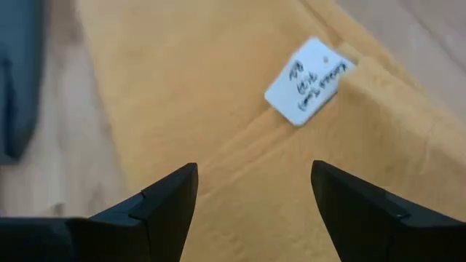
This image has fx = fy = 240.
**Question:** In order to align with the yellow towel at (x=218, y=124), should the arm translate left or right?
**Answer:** left

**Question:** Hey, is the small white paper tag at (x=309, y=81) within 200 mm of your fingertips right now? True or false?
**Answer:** true

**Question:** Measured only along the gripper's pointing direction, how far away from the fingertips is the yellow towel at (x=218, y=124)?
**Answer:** approx. 2.8 in

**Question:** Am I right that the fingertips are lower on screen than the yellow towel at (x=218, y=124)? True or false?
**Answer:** true

